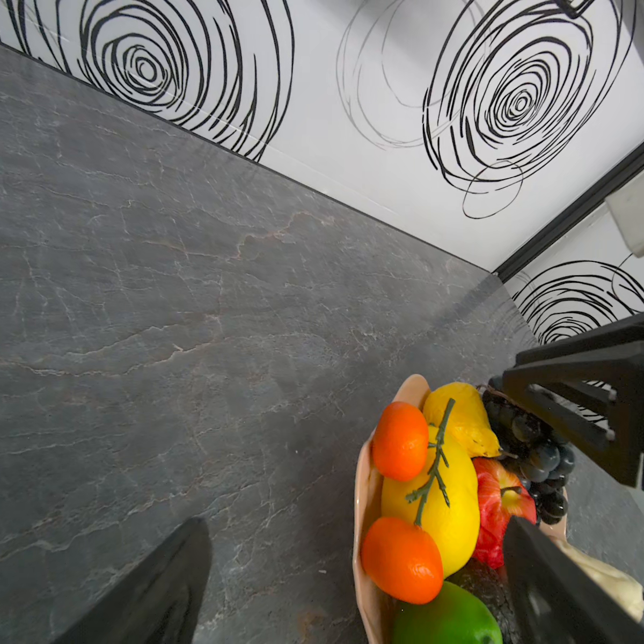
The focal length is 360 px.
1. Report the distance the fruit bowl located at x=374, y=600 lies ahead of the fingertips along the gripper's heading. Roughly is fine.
0.05 meters
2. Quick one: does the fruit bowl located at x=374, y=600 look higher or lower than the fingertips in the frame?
lower
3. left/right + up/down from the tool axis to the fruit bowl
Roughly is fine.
right 0.01 meters / down 0.12 meters
